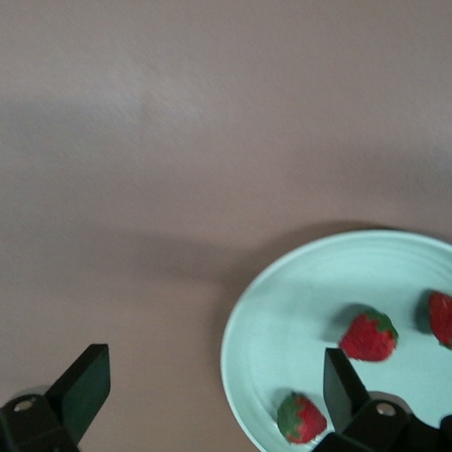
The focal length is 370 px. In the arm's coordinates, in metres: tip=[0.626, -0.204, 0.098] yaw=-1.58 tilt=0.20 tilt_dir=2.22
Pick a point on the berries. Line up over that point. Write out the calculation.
Berries: at (301, 416)
Spot straight below the gripper: (242, 301)
Gap right in the image ≈ 0.040 m
Gap up in the image ≈ -0.091 m
Image right, in the arm's axes = (cos(yaw), sin(yaw)) = (cos(-1.58), sin(-1.58)) = (-0.009, -1.000)
Image up, in the arm's axes = (-sin(yaw), cos(yaw)) = (1.000, -0.009)
Move = gap right × image right + gap up × image up = 0.040 × (-0.009, -1.000) + (-0.091) × (1.000, -0.009) = (-0.091, -0.039) m
Target = tip + move = (0.626, -0.204) + (-0.091, -0.039) = (0.535, -0.243) m
Length of the move = √((-0.091)² + (-0.039)²) = 0.099 m
Lined up before the move (within 0.02 m)? 0.099 ≥ 0.02, so no
